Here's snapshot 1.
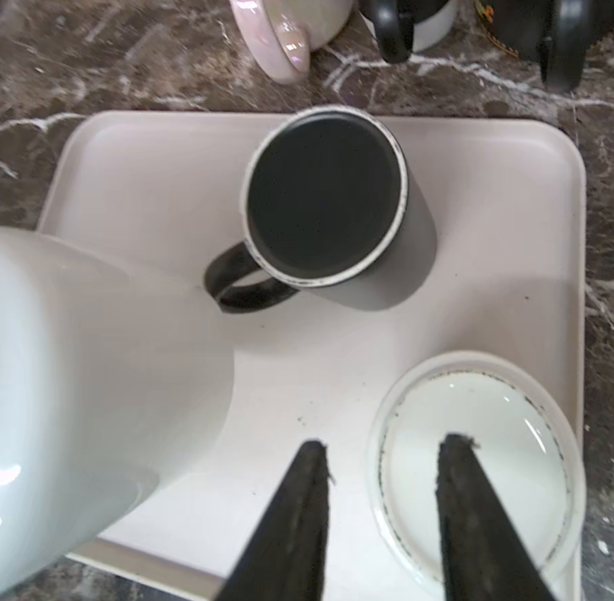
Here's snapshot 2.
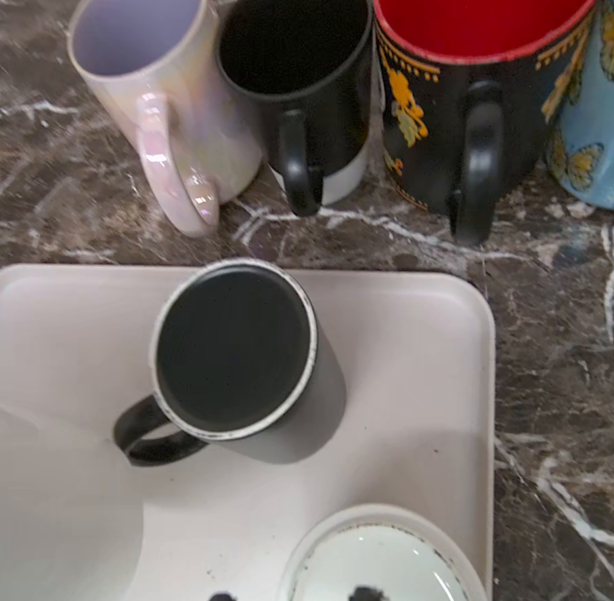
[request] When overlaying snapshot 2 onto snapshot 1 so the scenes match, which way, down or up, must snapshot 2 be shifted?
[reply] up
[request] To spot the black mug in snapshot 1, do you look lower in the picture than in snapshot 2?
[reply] no
